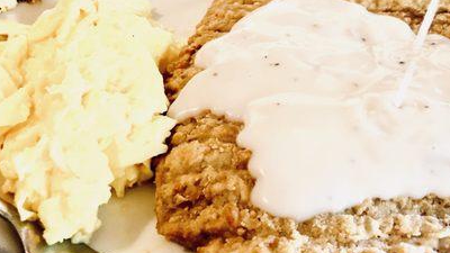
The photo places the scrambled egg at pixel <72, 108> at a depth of 377 millimetres.
